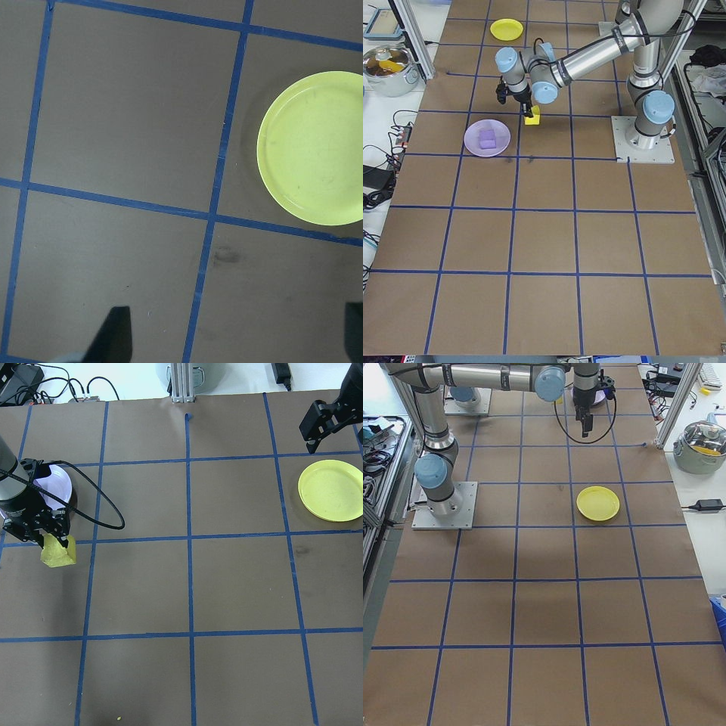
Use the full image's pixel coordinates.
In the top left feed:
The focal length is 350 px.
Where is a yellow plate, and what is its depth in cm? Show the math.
Location: (333, 148)
Endpoints: (333, 71), (333, 225)
Size in the image = 225 - 71 = 154 px
Physical size ≈ 18.5 cm
Distance from the camera = focal length · physical size / size in the image = 350 · 18.5 / 154 = 42.0 cm
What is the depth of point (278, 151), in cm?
43.1
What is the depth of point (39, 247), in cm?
45.2
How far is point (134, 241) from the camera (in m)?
0.448
